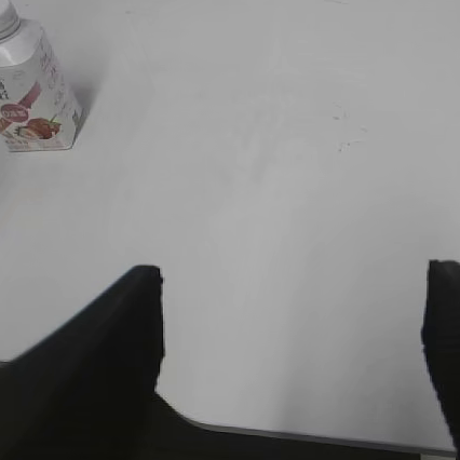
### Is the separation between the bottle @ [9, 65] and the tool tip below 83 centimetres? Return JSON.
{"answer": true}

